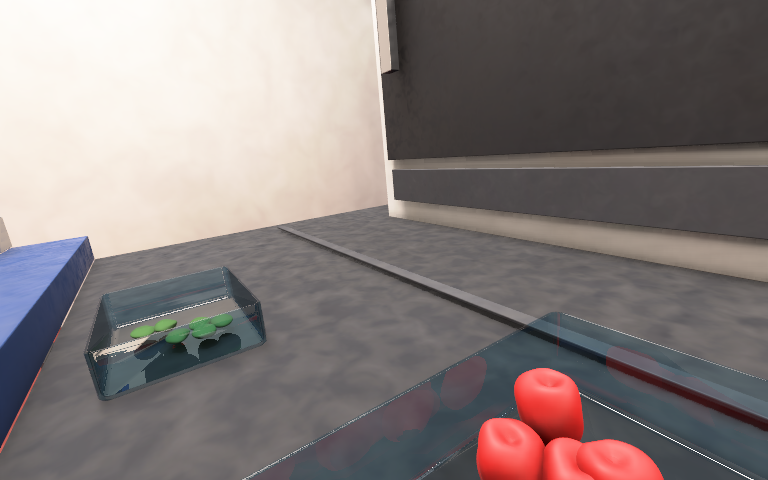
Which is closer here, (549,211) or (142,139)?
(549,211)

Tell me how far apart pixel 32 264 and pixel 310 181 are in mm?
2967

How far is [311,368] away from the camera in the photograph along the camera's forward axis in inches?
15.99

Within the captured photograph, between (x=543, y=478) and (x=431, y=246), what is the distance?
0.671 m

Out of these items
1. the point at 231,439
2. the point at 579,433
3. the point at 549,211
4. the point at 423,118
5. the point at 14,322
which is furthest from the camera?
the point at 423,118

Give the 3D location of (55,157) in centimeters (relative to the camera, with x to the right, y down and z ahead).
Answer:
(-232.8, -58.5, 252.8)

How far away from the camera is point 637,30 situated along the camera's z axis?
1.849ft

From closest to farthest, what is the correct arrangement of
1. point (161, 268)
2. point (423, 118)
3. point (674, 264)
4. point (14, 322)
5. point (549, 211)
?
point (14, 322) < point (674, 264) < point (549, 211) < point (161, 268) < point (423, 118)

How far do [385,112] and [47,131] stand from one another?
272.5 centimetres

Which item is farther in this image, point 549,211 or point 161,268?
point 161,268

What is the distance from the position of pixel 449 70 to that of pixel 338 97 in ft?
9.871

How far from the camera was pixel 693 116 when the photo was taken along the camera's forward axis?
53.0 cm

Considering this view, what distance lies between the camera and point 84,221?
2.672 meters

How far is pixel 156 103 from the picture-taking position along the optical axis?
2.807 m

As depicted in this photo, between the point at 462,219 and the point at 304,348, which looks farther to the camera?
the point at 462,219

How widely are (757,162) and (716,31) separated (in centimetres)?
19.0

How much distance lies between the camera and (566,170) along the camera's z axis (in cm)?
69.5

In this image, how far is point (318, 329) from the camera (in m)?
0.496

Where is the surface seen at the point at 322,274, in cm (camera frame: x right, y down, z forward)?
(-12.5, 7.0, 72.4)

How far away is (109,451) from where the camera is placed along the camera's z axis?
0.310 m

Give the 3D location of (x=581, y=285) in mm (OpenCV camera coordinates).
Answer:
(312, 72, 564)

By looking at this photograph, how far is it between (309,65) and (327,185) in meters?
1.156

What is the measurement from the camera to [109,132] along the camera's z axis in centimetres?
267.3
